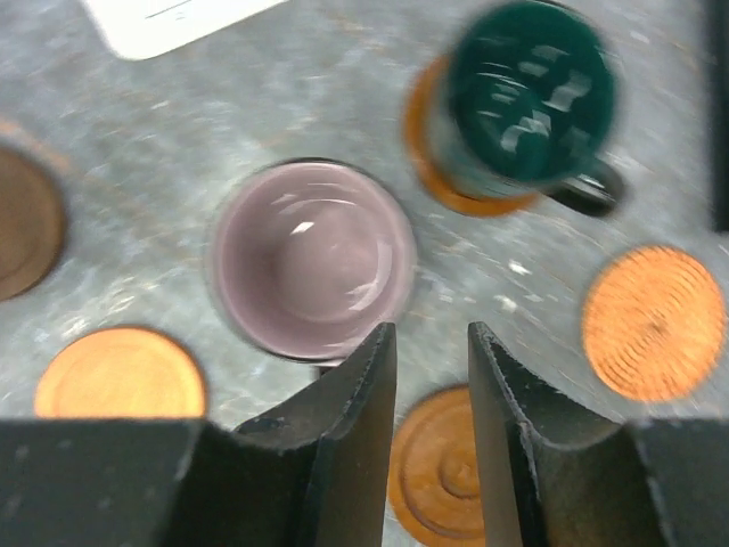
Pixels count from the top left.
> For alignment with the wooden coaster at (11, 221), what lateral step should the arm take?
Left: 23.5 centimeters
> How far are the pincers' tips from the dark green cup at (525, 94)?
~18.8 centimeters
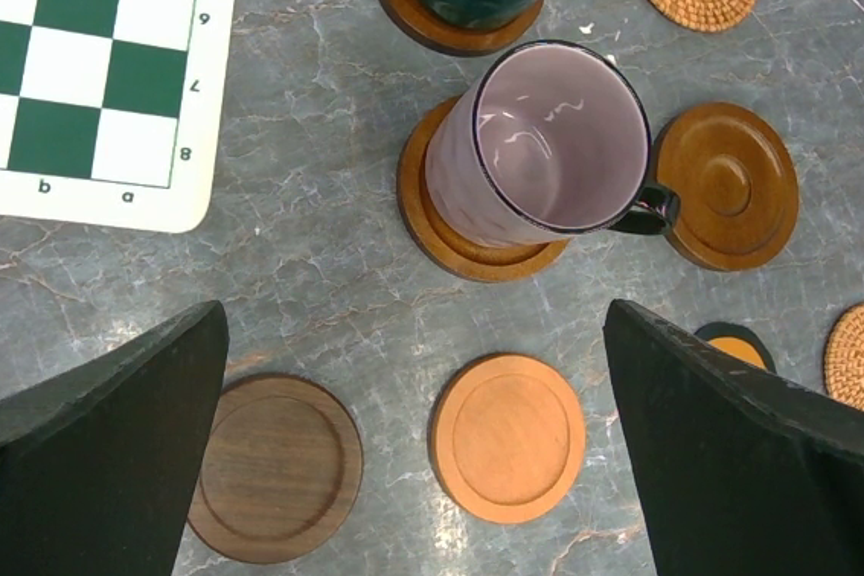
> For alignment with the dark brown coaster at (459, 41), what lateral step should the arm take?
Right: 2.4 centimeters
> How far are the pincers' tips from the orange coaster at (509, 415)?
~23.2 centimeters
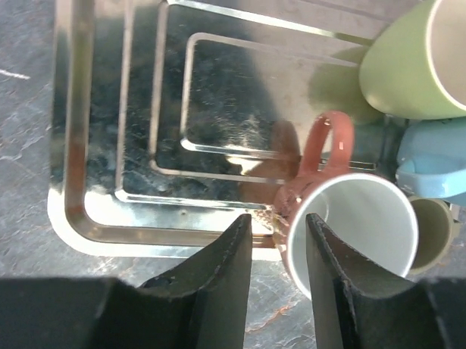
> For alignment with the pale green cup at (448, 64), what lateral step should the arm take?
Right: 12.8 centimeters
> How far are the pincers' tips from the shiny silver tray at (198, 82)?
~15.4 centimeters
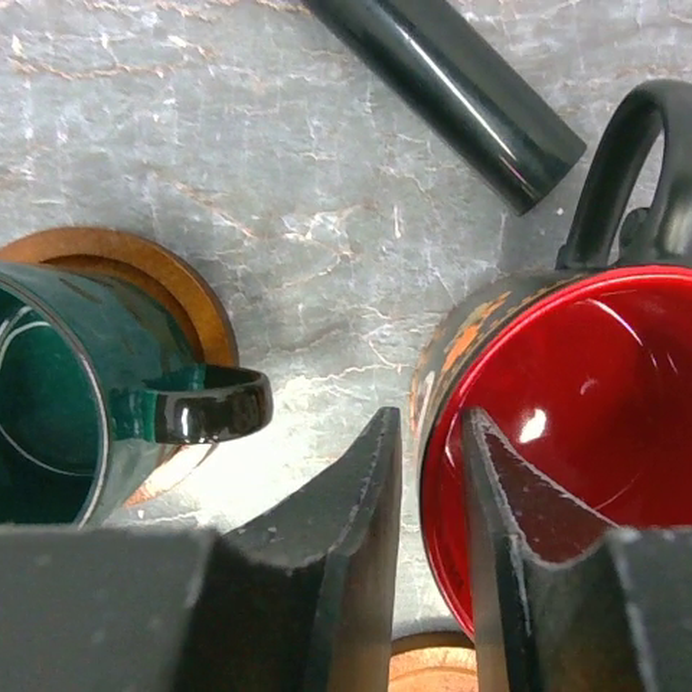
> For alignment with the brown grooved coaster at (82, 248), what lateral step should the arm take?
Left: 13.1 centimeters
> How far are the pincers' tips from the red-inside cup at (655, 382)?
~10.3 centimeters
